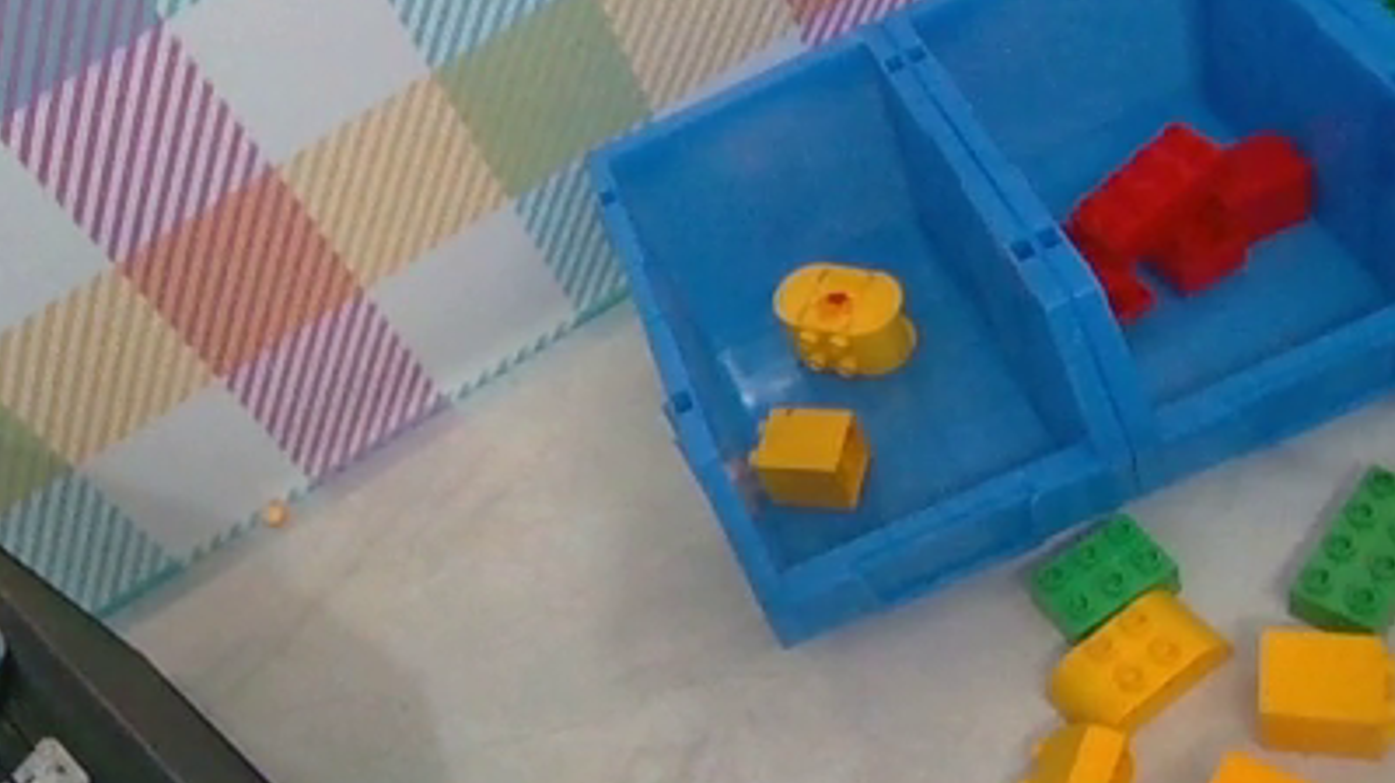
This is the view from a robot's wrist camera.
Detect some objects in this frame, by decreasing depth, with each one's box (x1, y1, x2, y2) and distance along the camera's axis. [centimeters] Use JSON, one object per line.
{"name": "yellow toy brick", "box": [773, 262, 916, 378], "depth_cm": 63.7}
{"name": "red toy brick", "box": [1150, 210, 1248, 297], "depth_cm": 60.0}
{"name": "red toy brick", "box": [1217, 133, 1315, 241], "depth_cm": 59.8}
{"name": "red toy brick", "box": [1070, 122, 1224, 262], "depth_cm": 59.6}
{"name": "yellow toy brick", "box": [752, 405, 871, 510], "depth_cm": 59.4}
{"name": "green toy brick", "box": [1028, 514, 1182, 643], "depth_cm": 53.1}
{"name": "yellow toy brick", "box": [1049, 591, 1231, 734], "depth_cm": 50.2}

